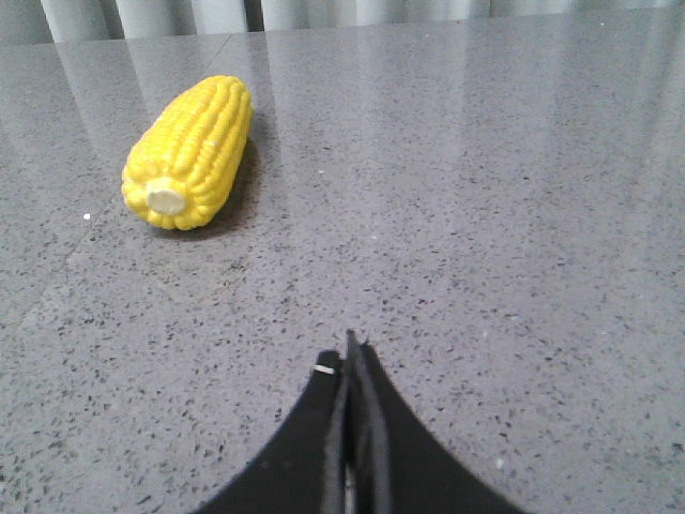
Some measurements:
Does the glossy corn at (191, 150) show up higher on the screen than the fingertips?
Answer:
Yes.
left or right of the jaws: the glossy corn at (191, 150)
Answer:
I'd say left.
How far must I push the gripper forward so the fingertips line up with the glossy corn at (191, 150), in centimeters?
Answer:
15.1 cm along the approach axis.
